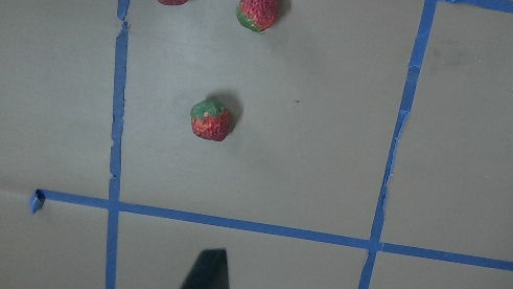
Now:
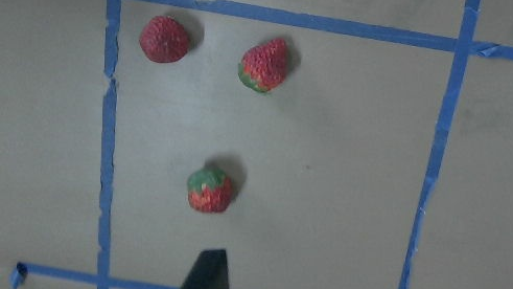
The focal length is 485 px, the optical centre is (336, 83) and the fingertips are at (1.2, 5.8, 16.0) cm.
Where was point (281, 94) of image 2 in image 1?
[274, 35]
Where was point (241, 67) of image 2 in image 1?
[239, 9]
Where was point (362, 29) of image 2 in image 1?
out of view
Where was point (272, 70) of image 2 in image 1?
[266, 11]
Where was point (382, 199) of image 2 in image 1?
[362, 130]
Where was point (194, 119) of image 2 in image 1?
[197, 58]
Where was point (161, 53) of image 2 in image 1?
out of view
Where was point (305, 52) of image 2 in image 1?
out of view
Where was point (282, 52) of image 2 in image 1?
out of view
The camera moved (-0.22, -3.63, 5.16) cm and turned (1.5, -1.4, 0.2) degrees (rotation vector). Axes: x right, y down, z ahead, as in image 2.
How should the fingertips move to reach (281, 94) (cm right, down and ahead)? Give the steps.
Match in image 1: (274, 35)
Lens distortion: small
Corrected for the turn = (274, 35) rotated by (-1.5, 1.4, -0.2) degrees = (286, 48)
Disparity in y = 48 - 94 = -46 px
Pixels from centre = 48 - 83 = -35 px
Depth = (focal length * move down - pixels from centre * move ahead) / disparity = (485 * (-3.63) - (-35) * 5.16) / (-46) = (-1760.55 - (-180.6)) / (-46) = -1579.95 / (-46) = 34.3 cm
Right of the camera = (x - centre x) * depth / focal length = (281 - 336) * 34.3 / 485 = -3.9 cm
Down from the camera = (y - centre y) * depth / focal length = (94 - 83) * 34.3 / 485 = 0.8 cm
Offset = (right, down, depth) - fingertips = (-3.9, 0.8, 34.3) - (1.2, 5.8, 16.0) = (-5.1, -5.0, 18.3) cm
Between the fingers? no
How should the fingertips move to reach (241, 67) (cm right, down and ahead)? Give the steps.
Match in image 1: (239, 9)
Lens distortion: small
Corrected for the turn = (239, 9) rotated by (-1.5, 1.4, -0.2) degrees = (251, 23)
Disparity in y = 23 - 67 = -44 px
Pixels from centre = 23 - 83 = -60 px
Depth = (focal length * move down - pixels from centre * move ahead) / disparity = (485 * (-3.63) - (-60) * 5.16) / (-44) = (-1760.55 - (-309.6)) / (-44) = -1450.95 / (-44) = 33.0 cm
Right of the camera = (x - centre x) * depth / focal length = (241 - 336) * 33.0 / 485 = -6.5 cm
Down from the camera = (y - centre y) * depth / focal length = (67 - 83) * 33.0 / 485 = -1.1 cm
Offset = (right, down, depth) - fingertips = (-6.5, -1.1, 33.0) - (1.2, 5.8, 16.0) = (-7.7, -6.9, 17.0) cm
Between the fingers? no
